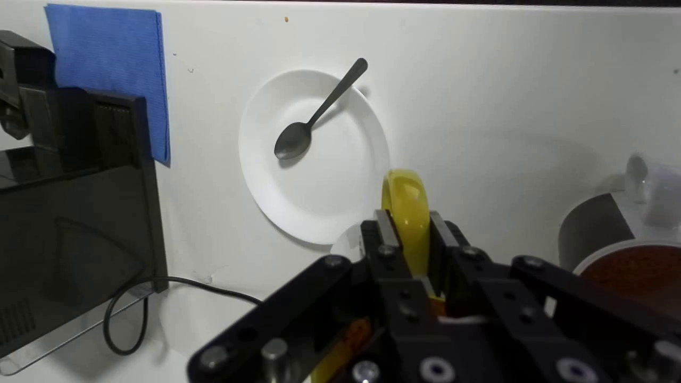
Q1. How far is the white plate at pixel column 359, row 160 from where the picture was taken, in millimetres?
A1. 370

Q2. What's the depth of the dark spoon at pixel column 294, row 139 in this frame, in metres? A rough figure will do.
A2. 0.38

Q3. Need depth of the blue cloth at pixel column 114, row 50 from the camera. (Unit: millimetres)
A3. 497

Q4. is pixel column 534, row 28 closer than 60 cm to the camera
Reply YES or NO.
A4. YES

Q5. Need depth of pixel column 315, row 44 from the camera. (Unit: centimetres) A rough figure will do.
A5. 36

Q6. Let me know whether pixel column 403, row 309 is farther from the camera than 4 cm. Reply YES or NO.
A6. YES

